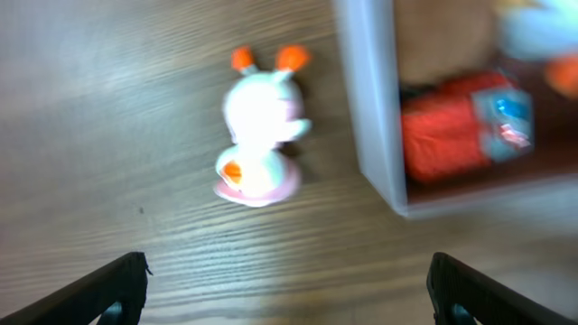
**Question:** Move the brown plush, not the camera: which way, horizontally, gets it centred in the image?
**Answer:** left

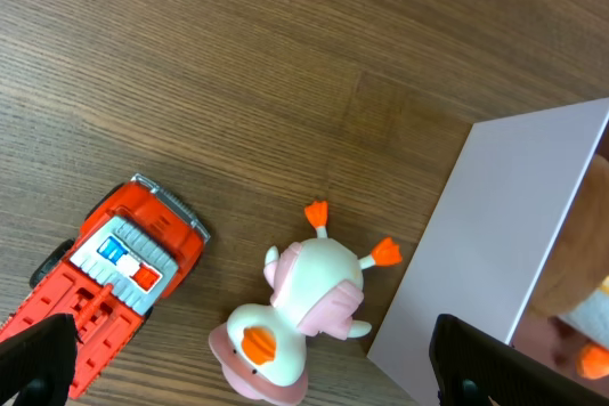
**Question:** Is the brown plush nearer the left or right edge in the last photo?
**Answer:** right

